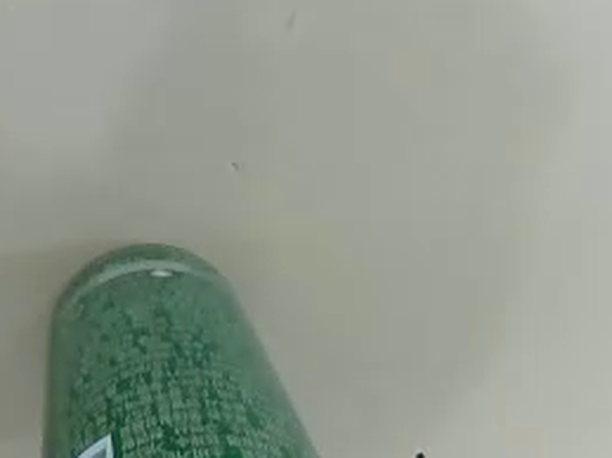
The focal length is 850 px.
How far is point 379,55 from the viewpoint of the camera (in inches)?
8.73

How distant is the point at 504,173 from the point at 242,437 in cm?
14.3

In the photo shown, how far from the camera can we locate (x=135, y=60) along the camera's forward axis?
0.206 meters

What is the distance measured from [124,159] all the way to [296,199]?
0.154 ft

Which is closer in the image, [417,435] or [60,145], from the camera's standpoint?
[60,145]

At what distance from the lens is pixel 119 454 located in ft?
0.395

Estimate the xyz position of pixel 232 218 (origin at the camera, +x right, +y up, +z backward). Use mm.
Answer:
(-19, 3, -224)

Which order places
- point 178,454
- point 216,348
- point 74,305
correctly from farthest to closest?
1. point 74,305
2. point 216,348
3. point 178,454

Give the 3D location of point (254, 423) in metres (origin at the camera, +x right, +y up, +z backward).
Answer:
(-0.008, -0.030, -0.130)

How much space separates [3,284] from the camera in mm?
214

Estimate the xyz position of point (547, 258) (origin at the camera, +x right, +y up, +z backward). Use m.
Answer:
(0.073, -0.008, -0.253)

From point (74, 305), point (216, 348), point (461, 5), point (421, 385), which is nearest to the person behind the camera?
point (216, 348)

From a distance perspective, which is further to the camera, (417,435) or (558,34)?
(417,435)

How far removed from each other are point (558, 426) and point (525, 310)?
4.8 centimetres

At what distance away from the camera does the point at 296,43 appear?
21.5cm

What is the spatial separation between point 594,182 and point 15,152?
166mm

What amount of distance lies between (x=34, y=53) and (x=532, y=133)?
13.8 centimetres

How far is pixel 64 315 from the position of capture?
8.09 inches

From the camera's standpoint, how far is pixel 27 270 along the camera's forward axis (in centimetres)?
21.4

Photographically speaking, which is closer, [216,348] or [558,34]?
[216,348]

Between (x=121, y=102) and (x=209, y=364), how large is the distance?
0.085m

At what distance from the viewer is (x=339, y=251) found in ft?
0.771

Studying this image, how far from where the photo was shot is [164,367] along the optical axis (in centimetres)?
14.8
